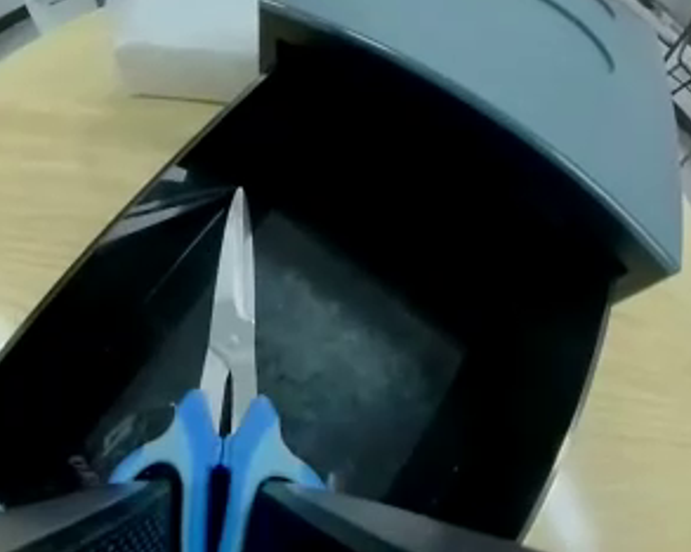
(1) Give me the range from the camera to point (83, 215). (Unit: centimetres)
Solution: Close to 13.0 centimetres.
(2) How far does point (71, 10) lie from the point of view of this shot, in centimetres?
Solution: Looks like 119.2 centimetres.
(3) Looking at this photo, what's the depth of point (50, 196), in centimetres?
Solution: 12.8 centimetres or so.
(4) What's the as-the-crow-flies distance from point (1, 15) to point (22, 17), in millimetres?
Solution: Estimated: 132 millimetres.
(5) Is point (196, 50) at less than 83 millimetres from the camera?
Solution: No
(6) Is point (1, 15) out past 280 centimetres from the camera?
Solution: No
